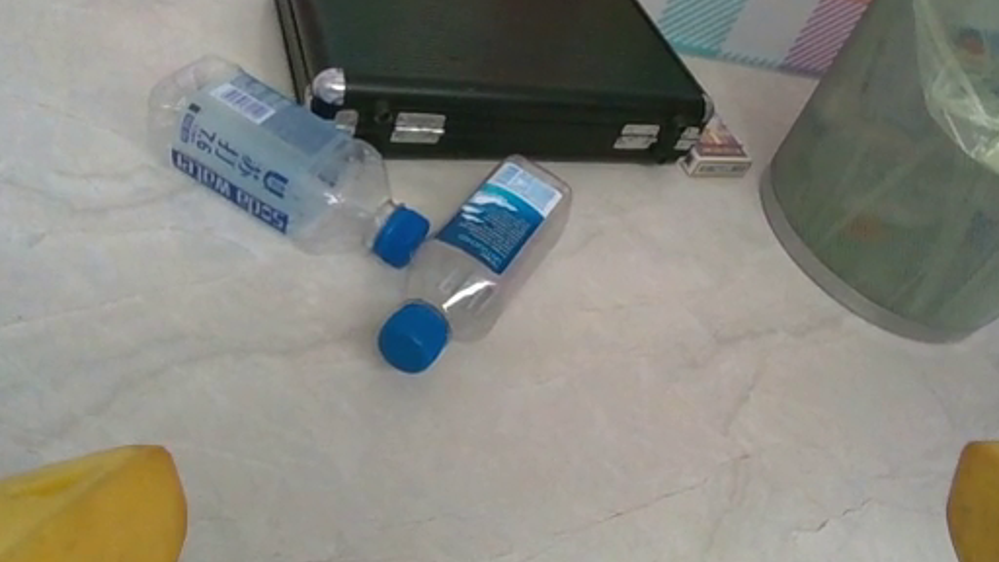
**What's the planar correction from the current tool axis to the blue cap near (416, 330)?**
left by 0.068 m, down by 0.146 m

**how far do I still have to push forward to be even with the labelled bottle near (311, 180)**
0.294 m

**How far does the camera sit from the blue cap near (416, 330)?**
0.367 m

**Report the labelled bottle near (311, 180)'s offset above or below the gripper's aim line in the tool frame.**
down by 0.094 m

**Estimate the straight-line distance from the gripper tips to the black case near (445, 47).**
0.440 m

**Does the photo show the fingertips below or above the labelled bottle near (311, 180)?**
below

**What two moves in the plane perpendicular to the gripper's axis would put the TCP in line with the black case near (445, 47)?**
left by 0.074 m, down by 0.061 m

